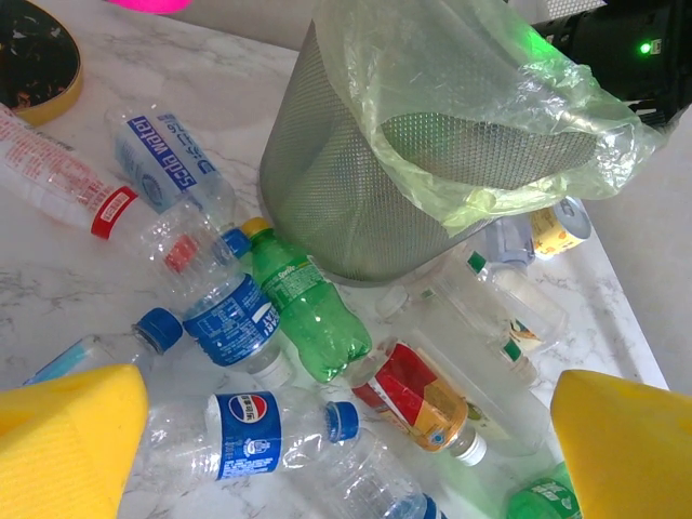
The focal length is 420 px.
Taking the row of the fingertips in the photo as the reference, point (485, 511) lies below it.
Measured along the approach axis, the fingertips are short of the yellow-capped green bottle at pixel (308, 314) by 8.5 in.
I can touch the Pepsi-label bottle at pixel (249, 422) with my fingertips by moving 2.7 in to the left, 6.6 in down and 4.9 in forward.
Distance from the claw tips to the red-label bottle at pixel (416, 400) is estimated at 11.2 in.
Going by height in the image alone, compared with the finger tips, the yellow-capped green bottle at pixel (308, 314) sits higher.
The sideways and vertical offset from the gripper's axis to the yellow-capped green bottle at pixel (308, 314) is 1.4 in to the left and 5.6 in down.
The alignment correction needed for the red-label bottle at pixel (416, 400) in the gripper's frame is 2.2 in to the right and 8.2 in down.
